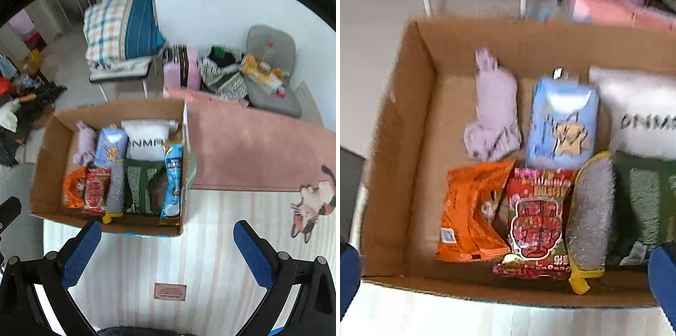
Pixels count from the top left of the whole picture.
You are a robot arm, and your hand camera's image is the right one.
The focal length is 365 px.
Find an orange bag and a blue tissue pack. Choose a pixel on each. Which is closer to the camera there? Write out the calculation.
Orange bag: at (471, 211), depth ~ 33.3 cm
Blue tissue pack: at (563, 122), depth ~ 39.5 cm
Compare the depths: 33.3 < 39.5
Closer: orange bag
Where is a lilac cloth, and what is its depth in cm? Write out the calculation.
Pixel: (494, 109)
Edges: (488, 161), (503, 67)
Apparent size = sqrt((503 - 488)**2 + (161 - 67)**2) = 95 px
Real size ~ 10.4 cm
Depth = focal length * real size / apparent size = 365 * 10.4 / 95 = 40.0 cm
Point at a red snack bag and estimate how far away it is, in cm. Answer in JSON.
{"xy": [539, 219], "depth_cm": 34.3}
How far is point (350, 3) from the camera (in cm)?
147.1
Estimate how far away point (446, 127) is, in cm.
42.1
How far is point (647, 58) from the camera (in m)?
0.38
